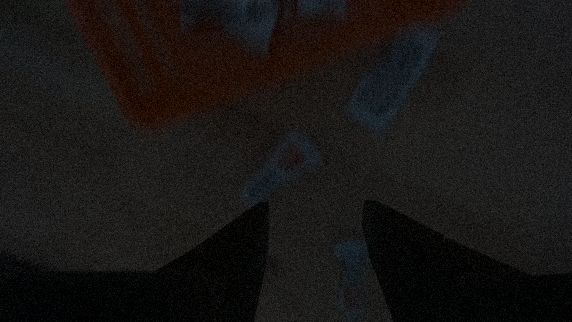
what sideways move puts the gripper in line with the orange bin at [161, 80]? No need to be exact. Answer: left 8 cm
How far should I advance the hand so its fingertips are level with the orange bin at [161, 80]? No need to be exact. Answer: 6 cm
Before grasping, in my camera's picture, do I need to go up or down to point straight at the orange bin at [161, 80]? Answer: up
